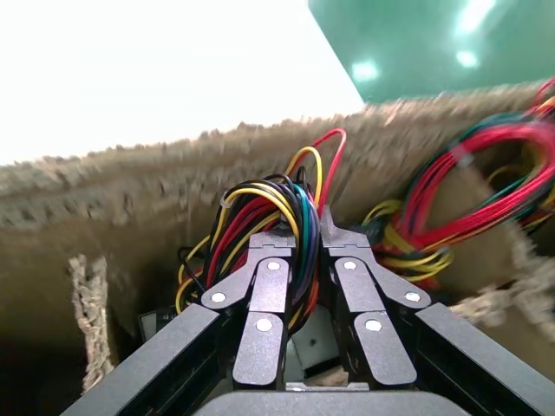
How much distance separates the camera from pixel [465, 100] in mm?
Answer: 191 mm
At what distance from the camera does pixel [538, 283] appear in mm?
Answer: 171 mm
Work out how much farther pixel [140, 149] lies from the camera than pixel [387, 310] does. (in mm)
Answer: 49 mm
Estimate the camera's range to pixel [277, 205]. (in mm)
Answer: 141 mm
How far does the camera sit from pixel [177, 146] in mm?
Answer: 154 mm
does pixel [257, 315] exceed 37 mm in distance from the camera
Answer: yes
